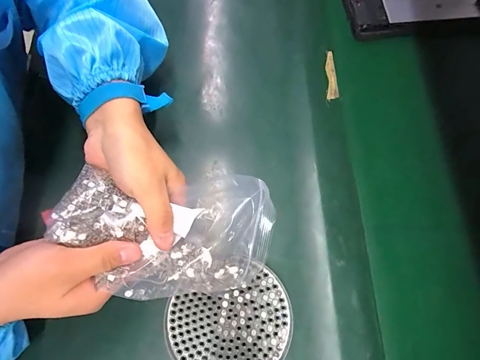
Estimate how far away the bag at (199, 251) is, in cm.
26.6
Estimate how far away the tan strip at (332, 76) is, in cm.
38.2
